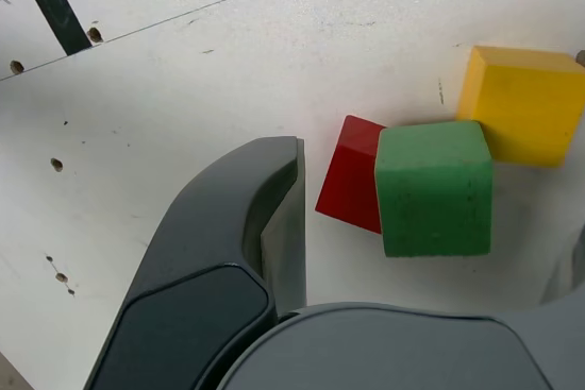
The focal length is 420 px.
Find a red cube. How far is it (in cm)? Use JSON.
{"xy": [348, 199], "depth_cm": 21.1}
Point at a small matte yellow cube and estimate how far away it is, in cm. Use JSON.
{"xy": [528, 97], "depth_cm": 16.3}
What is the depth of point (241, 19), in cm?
21.0
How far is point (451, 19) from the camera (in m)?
0.189
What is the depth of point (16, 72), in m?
0.258
